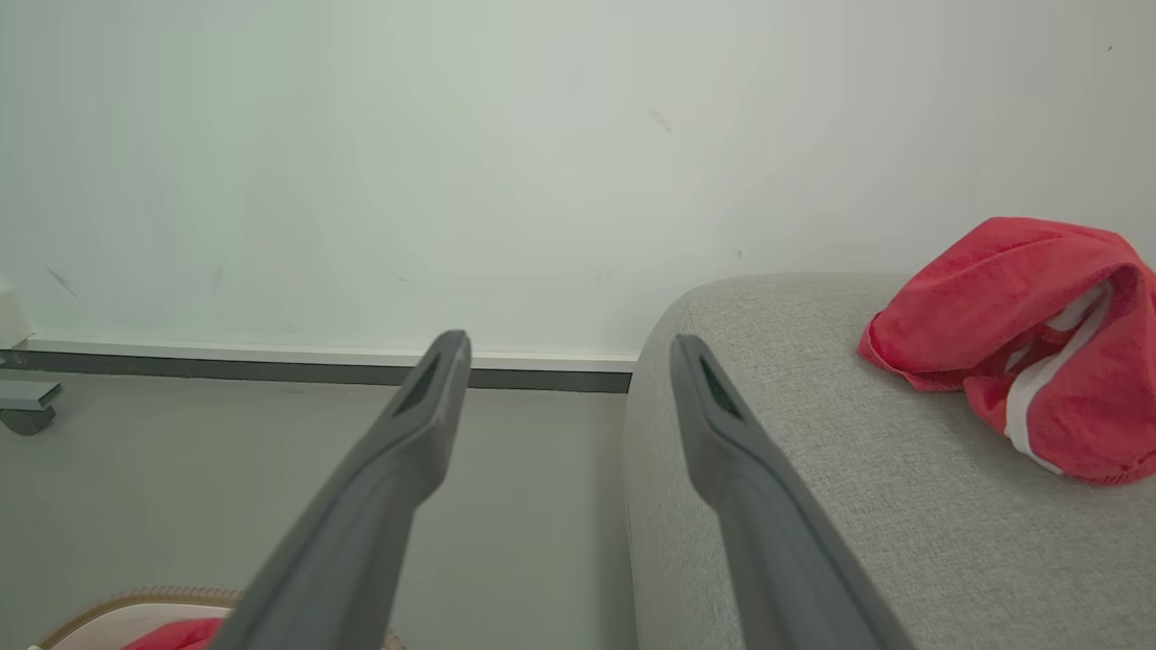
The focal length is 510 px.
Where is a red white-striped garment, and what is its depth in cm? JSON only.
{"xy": [1048, 338], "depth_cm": 23.8}
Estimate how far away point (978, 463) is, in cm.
25.0
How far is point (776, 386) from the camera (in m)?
0.331
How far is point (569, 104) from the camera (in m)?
0.624
